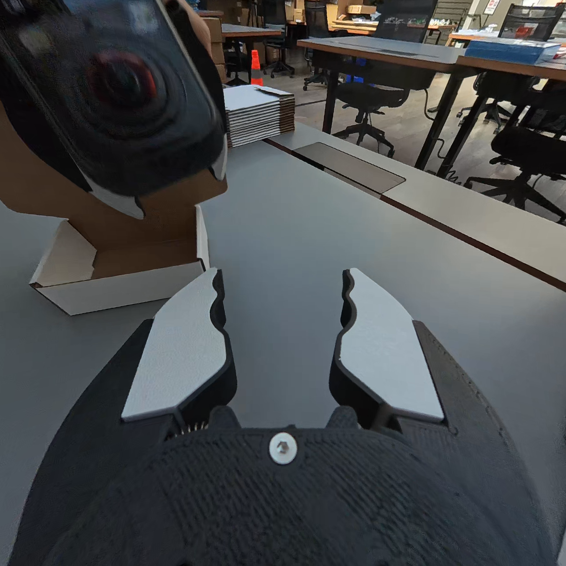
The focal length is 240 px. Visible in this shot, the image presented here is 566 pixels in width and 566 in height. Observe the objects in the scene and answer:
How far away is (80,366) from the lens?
0.225m

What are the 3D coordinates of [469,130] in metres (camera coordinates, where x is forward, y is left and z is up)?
(1.517, -1.193, 0.976)

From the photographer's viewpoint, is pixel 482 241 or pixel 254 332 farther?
pixel 482 241

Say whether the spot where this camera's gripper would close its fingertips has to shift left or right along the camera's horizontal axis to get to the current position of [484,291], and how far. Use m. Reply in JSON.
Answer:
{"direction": "right", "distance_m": 0.255}

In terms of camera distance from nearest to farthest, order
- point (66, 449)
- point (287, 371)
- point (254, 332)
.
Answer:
point (66, 449) < point (287, 371) < point (254, 332)

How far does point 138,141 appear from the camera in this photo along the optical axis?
65 mm

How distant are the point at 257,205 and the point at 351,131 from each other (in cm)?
249.2

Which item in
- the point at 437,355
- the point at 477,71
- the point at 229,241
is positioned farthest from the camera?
the point at 477,71

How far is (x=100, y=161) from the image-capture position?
0.065m

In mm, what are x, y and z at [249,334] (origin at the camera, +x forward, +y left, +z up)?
(253, 35, -54)

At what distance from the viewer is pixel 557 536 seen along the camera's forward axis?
161 millimetres

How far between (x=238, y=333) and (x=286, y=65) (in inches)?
242.95

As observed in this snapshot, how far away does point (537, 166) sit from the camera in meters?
1.349

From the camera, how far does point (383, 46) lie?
1.658m

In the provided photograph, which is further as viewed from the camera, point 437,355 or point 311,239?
point 311,239

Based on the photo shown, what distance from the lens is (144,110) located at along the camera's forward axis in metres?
0.063

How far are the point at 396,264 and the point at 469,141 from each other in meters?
3.362

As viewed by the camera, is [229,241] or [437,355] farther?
[229,241]

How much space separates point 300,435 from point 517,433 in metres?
0.261

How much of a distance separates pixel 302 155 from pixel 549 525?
62.6 centimetres

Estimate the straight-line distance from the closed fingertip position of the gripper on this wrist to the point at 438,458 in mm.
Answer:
109

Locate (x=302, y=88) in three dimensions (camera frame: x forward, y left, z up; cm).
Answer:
(410.0, -33.9, 336.2)

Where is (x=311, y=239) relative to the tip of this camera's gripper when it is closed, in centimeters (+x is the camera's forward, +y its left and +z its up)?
(21.4, -4.2, 5.8)

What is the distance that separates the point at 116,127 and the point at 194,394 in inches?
2.91

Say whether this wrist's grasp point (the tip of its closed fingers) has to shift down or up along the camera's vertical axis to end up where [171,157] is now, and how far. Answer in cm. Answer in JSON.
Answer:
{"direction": "up", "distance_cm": 3.0}

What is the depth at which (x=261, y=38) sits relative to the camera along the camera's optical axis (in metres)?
2.619

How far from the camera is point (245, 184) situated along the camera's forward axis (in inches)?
18.01
